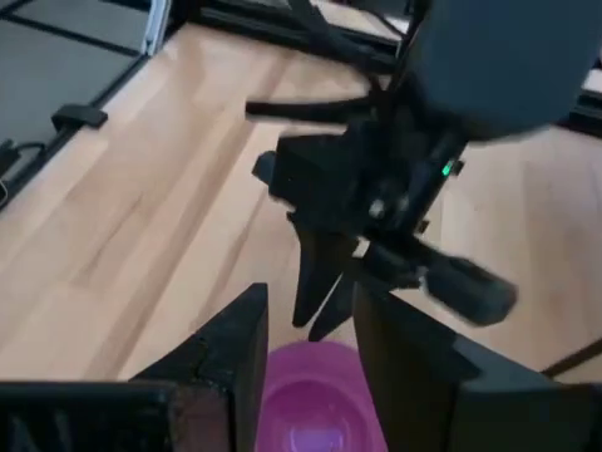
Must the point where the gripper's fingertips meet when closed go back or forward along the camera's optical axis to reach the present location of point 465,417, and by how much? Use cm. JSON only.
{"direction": "back", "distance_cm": 5.2}

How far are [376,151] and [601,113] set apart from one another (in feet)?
1.826

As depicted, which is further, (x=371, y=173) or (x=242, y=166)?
(x=242, y=166)

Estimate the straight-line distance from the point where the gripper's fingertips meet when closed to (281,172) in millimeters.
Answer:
112

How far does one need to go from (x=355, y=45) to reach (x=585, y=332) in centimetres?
46.0

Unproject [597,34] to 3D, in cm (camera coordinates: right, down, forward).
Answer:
(9.6, -6.2, 14.0)

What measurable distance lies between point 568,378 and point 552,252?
5.47 inches

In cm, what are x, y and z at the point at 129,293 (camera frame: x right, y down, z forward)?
(-14.8, 5.8, 34.1)

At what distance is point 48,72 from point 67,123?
1.765 meters

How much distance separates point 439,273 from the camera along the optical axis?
20.4cm

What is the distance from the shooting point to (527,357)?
369 mm

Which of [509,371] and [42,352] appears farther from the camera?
[42,352]

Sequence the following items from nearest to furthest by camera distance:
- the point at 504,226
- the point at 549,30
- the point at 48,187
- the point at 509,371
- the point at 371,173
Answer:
1. the point at 509,371
2. the point at 549,30
3. the point at 371,173
4. the point at 48,187
5. the point at 504,226

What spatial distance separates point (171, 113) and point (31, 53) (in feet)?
6.472

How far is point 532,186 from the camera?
1.676 feet

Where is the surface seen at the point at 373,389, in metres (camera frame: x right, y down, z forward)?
(0.016, 0.037, 0.092)

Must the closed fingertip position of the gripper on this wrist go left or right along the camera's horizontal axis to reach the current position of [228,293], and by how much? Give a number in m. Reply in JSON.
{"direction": "left", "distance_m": 0.066}

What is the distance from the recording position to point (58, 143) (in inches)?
16.96

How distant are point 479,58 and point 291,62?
49.4 centimetres

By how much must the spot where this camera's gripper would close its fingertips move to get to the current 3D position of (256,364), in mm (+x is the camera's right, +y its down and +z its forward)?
(-11, 8, -30)

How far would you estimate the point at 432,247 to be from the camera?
22.8 cm

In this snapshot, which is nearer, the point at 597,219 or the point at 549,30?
the point at 549,30

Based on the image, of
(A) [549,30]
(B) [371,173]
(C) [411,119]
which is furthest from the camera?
(C) [411,119]

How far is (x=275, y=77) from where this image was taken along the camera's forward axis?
1.872 ft

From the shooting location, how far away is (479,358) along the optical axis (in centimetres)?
6.7

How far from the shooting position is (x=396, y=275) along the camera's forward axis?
228mm

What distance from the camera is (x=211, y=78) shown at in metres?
0.547
